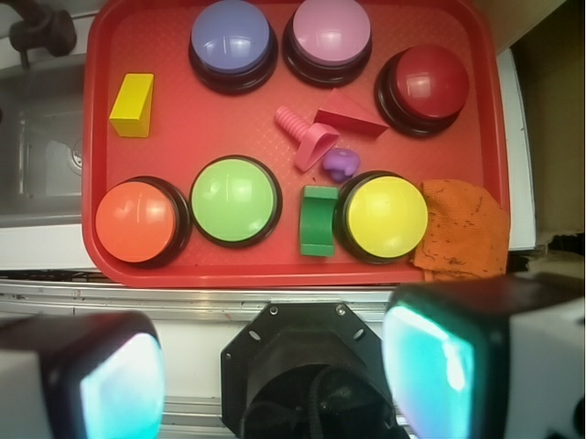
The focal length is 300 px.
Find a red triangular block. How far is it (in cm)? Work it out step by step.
Pixel: (352, 117)
Opposite edges: (322, 105), (386, 123)
Span in pixels = √((386 - 322)² + (123 - 105)²) = 66 px
True span ≈ 5.8 cm
Depth = focal length · true span / span in pixels = 300 · 5.8 / 66 = 26.4 cm
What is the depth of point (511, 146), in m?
0.300
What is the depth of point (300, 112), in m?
0.293
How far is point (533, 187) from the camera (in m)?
0.302
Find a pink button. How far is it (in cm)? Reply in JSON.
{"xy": [331, 32], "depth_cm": 26.2}
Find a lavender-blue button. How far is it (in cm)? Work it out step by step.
Pixel: (233, 38)
Opposite edges: (189, 46), (276, 46)
Span in pixels = 276 - 189 = 87 px
True span ≈ 7.9 cm
Depth = focal length · true span / span in pixels = 300 · 7.9 / 87 = 27.2 cm
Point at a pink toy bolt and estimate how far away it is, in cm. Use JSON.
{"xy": [303, 137], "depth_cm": 26.1}
